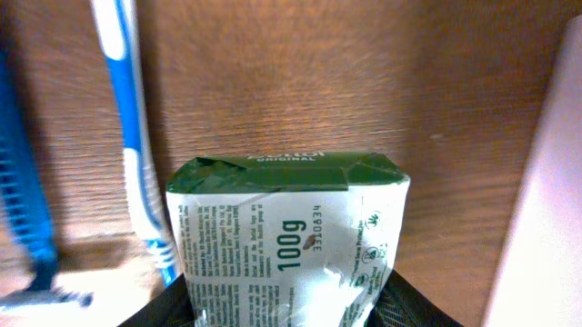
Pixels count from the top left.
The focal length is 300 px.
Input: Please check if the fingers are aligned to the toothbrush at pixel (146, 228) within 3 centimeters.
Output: No.
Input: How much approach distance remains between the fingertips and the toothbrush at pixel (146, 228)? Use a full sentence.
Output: Counting only the direction the gripper points, the toothbrush at pixel (146, 228) is ahead of the jaw tips by 2.1 centimeters.
